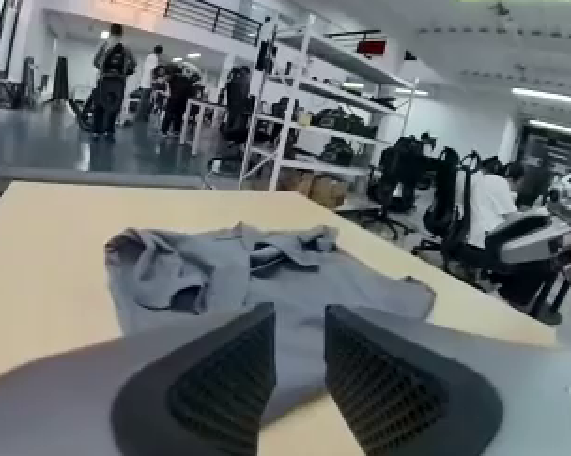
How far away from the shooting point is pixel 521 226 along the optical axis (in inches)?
13.34

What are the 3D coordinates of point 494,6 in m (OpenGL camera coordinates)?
(1.908, 1.901, -1.675)

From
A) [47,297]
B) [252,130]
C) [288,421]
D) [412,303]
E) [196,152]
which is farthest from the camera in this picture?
[196,152]

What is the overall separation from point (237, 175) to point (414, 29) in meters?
3.47

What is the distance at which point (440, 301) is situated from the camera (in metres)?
0.59

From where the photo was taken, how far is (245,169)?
9.774 feet

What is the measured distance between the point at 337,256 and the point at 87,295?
485 millimetres

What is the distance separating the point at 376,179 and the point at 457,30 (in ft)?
8.39

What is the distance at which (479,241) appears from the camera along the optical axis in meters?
1.78

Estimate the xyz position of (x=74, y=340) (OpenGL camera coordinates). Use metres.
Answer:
(-0.258, -0.149, -0.306)

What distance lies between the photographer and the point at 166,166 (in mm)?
2882

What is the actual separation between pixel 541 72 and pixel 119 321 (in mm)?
5676

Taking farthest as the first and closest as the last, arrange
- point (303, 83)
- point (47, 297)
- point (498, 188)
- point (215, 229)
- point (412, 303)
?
point (303, 83) → point (498, 188) → point (215, 229) → point (412, 303) → point (47, 297)

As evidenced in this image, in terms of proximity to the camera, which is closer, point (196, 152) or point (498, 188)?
point (498, 188)

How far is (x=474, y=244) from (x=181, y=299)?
6.725 feet

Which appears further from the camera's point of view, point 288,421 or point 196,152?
point 196,152

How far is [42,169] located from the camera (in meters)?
1.94

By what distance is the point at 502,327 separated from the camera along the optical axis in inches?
20.32

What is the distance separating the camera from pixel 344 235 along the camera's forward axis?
0.86m

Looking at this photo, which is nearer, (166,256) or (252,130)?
(166,256)

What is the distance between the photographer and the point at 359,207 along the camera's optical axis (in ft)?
11.36

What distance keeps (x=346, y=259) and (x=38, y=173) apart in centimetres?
254.7

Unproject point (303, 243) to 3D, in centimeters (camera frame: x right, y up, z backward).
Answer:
(3.9, -3.3, -62.6)
